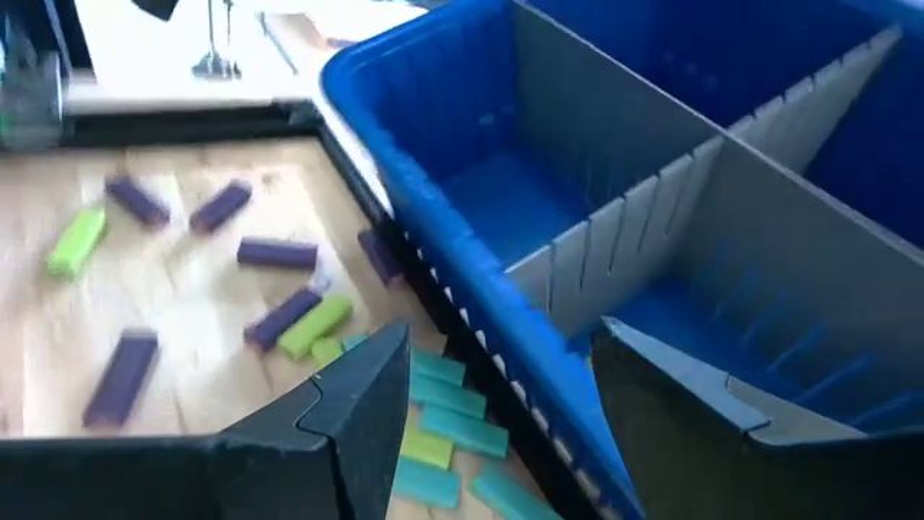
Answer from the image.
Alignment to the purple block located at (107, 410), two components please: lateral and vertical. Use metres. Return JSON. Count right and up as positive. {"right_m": -0.260, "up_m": -0.157}
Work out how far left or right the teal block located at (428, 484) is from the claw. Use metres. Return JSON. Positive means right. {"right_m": -0.035}
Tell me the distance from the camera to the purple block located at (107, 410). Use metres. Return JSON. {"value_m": 0.325}
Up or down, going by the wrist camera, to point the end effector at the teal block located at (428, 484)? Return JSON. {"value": "down"}
